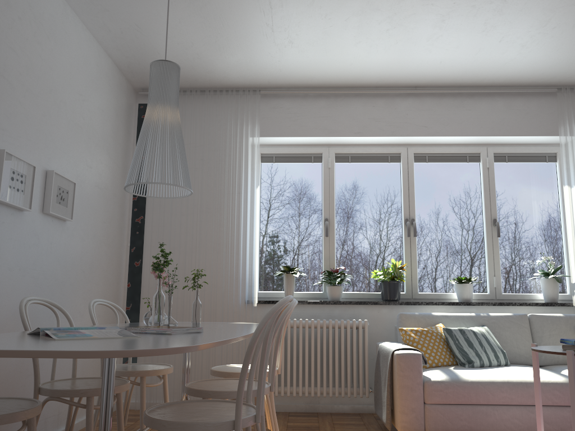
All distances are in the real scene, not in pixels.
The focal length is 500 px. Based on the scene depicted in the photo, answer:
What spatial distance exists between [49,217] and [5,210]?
1.54ft

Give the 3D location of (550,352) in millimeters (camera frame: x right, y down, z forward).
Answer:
(1295, 634, 2456)

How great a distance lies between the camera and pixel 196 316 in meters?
2.44

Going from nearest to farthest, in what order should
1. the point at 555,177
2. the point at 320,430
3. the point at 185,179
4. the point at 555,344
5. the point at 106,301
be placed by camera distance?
the point at 185,179 < the point at 106,301 < the point at 320,430 < the point at 555,344 < the point at 555,177

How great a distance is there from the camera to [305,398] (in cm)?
426

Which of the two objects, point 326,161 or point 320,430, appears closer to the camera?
point 320,430

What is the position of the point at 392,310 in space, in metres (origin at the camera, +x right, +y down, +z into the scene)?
(0.92, 0.76, 4.36)

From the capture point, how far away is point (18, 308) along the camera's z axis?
9.24ft

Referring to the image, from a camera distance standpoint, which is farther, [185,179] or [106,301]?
[106,301]

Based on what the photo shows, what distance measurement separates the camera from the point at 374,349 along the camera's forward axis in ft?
14.1

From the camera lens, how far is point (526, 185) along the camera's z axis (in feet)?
15.6

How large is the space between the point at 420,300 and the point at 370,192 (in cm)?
112

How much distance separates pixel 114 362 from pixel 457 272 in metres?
3.65

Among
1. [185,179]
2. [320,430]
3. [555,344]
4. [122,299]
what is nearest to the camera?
[185,179]

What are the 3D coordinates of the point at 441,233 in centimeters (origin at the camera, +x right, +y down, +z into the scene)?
(145, 8, 471)

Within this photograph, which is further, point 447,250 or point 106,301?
point 447,250

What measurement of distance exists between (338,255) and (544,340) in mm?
1839

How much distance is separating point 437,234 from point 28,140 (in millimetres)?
3487

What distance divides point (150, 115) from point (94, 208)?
6.29ft

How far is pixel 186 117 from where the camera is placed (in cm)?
462

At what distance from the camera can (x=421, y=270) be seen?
15.3 feet

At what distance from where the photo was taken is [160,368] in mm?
2961

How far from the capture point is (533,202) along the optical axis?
473cm
